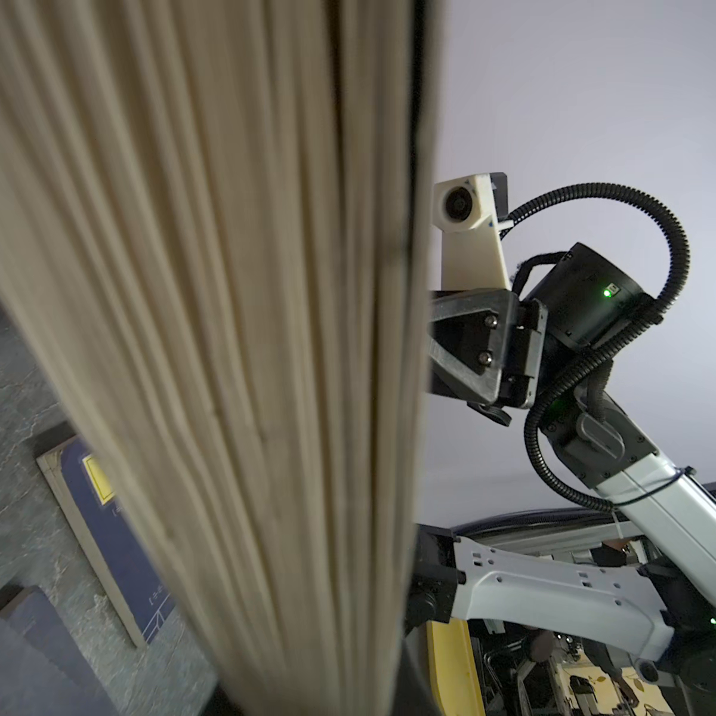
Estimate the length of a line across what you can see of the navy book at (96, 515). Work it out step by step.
Actual span ~ 12.8 cm
Edge pixels: (60, 445), (157, 631)
Apparent span = sqrt((157 - 60)**2 + (631 - 445)**2) = 210 px
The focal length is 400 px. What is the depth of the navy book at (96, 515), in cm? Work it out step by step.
Depth = focal length * actual span / apparent span = 400 * 12.8 / 210 = 24.4 cm
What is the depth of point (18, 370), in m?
0.243
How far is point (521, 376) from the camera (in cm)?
24.7
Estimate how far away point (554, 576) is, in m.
0.409
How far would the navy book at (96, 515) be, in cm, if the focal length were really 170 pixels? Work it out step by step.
Depth = focal length * actual span / apparent span = 170 * 12.8 / 210 = 10.4 cm
